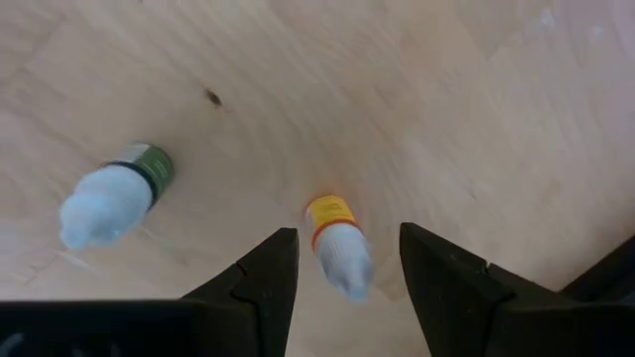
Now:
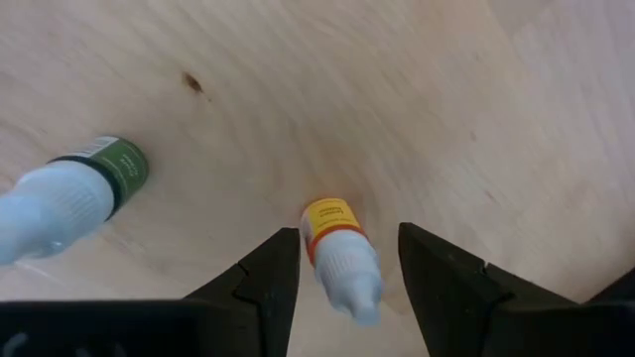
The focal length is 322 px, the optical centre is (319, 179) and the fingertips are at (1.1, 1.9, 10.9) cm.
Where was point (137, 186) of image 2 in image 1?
[166, 187]
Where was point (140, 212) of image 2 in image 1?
[167, 210]
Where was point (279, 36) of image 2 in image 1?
[285, 56]
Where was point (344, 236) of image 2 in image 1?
[341, 229]
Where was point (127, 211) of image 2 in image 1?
[157, 209]
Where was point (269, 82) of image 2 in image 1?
[277, 96]
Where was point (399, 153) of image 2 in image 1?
[391, 156]
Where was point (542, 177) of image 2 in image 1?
[518, 178]
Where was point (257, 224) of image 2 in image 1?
[266, 220]
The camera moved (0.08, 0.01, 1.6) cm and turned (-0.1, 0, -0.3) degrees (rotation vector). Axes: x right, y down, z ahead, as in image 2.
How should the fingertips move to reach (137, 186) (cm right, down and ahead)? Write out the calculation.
In image 1: (166, 187)
Lens distortion: small
Corrected for the turn = (166, 187) rotated by (0.1, 0, 0.3) degrees = (166, 186)
Disparity in x = 166 - 137 = 29 px
Pixels from centre = 166 - 319 = -153 px
Depth = (focal length * move right - pixels from centre * move ahead) / disparity = (322 * 0.08 - (-153) * 1.6) / 29 = (25.76 - (-244.8)) / 29 = 270.56 / 29 = 9.3 cm
Right of the camera = (x - centre x) * depth / focal length = (137 - 319) * 9.3 / 322 = -5.3 cm
Down from the camera = (y - centre y) * depth / focal length = (186 - 179) * 9.3 / 322 = 0.2 cm
Offset = (right, down, depth) - fingertips = (-5.3, 0.2, 9.3) - (1.1, 1.9, 10.9) = (-6.4, -1.7, -1.6) cm
Would the fingertips close on that exact spot? no
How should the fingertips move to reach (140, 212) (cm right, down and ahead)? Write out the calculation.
In image 1: (167, 210)
Lens distortion: small
Corrected for the turn = (167, 210) rotated by (0.1, 0, 0.3) degrees = (167, 209)
Disparity in x = 167 - 140 = 27 px
Pixels from centre = 167 - 319 = -152 px
Depth = (focal length * move right - pixels from centre * move ahead) / disparity = (322 * 0.08 - (-152) * 1.6) / 27 = (25.76 - (-243.2)) / 27 = 268.96 / 27 = 10.0 cm
Right of the camera = (x - centre x) * depth / focal length = (140 - 319) * 10.0 / 322 = -5.6 cm
Down from the camera = (y - centre y) * depth / focal length = (212 - 179) * 10.0 / 322 = 1.0 cm
Offset = (right, down, depth) - fingertips = (-5.6, 1.0, 10.0) - (1.1, 1.9, 10.9) = (-6.7, -0.9, -0.9) cm
Would the fingertips close on that exact spot? no
